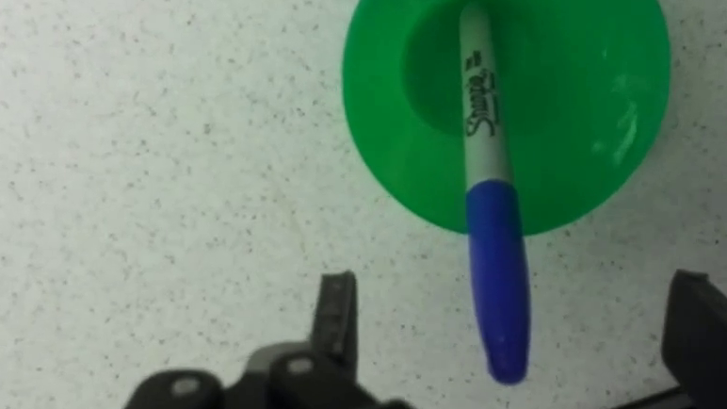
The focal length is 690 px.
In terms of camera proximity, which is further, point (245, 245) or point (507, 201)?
point (245, 245)

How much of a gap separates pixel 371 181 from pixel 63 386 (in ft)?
0.488

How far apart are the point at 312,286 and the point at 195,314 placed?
1.84 inches

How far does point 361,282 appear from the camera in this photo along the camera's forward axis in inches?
10.27

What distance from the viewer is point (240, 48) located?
0.243 metres

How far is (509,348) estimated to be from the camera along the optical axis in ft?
0.490

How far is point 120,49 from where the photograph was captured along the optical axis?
0.802 ft

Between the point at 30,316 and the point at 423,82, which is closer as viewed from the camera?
the point at 423,82

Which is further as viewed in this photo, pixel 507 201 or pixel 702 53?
pixel 702 53

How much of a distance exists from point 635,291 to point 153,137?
18.7 centimetres

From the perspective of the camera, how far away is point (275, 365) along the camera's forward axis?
0.119m

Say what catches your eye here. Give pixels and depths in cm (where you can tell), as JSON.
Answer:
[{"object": "green cup", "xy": [572, 69]}, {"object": "marker", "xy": [498, 275], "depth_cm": 15.1}]

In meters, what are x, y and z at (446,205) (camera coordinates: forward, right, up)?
(0.179, 0.022, 0.000)

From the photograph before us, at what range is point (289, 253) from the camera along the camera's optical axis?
0.259 m

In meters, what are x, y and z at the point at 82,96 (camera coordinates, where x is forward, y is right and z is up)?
(0.249, -0.100, 0.038)

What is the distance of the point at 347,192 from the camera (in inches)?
9.96

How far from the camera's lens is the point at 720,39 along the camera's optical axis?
0.770ft

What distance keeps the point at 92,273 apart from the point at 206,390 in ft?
0.567
